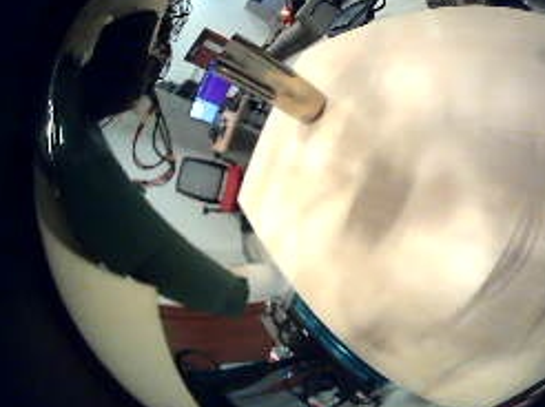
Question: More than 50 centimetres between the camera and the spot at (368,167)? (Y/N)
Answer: N

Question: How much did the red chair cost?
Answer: Can't tell from the photo.

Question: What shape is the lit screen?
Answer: The lit screen is rectangular.

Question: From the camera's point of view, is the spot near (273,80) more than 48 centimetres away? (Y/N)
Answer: N

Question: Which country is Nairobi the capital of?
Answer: Kenya

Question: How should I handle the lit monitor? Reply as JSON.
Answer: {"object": "monitor", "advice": ["hold it by the frame or stand", "avoid pressing on the screen", "unplug the cables before moving it"]}

